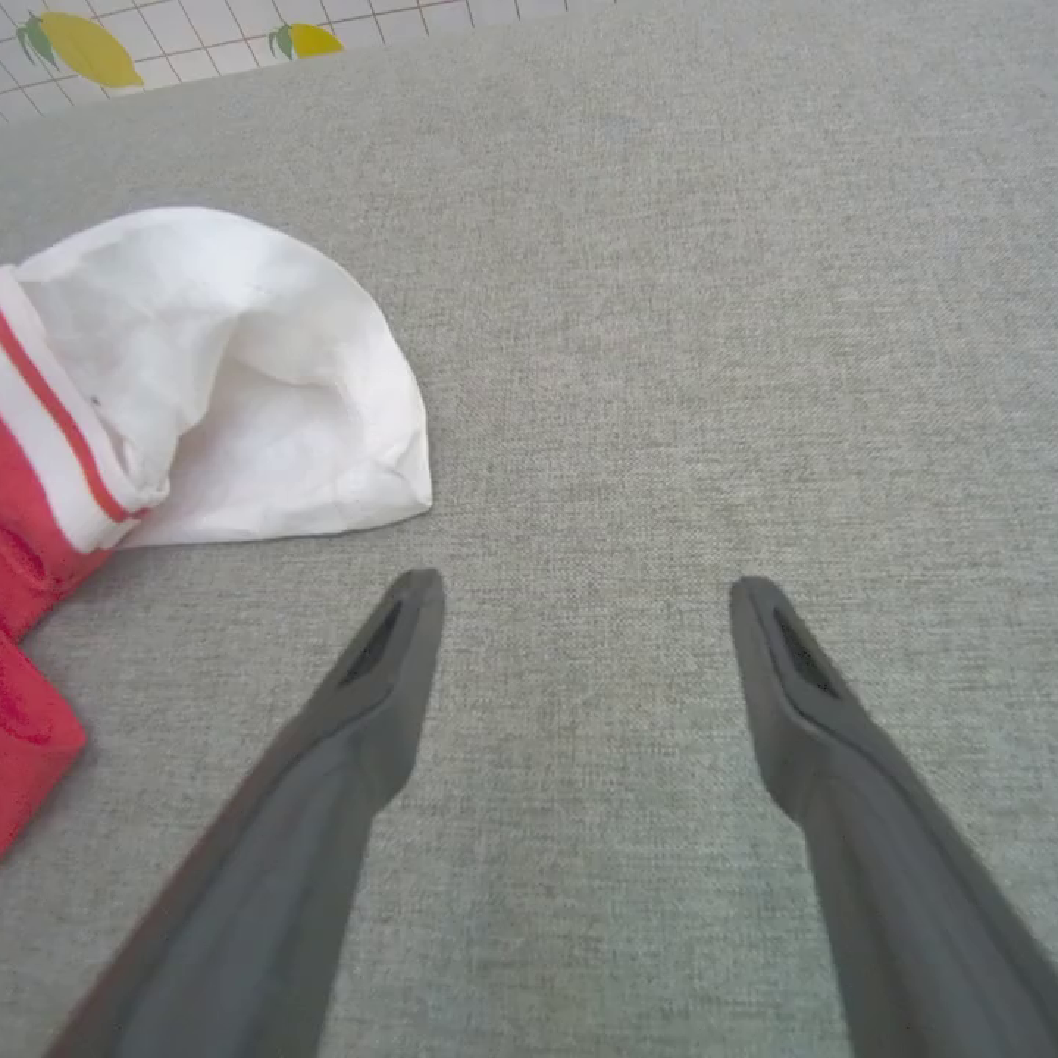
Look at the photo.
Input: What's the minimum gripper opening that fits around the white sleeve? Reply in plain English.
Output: Maybe 6 cm.
